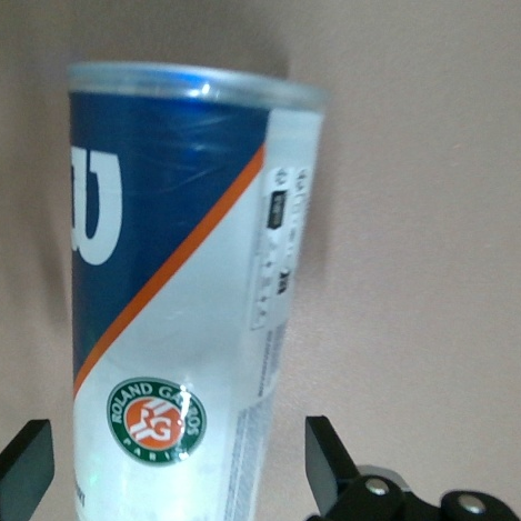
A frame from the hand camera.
(1) How far is the fingertip position from the whole can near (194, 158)? Write numbers in words.
Solution: eleven centimetres
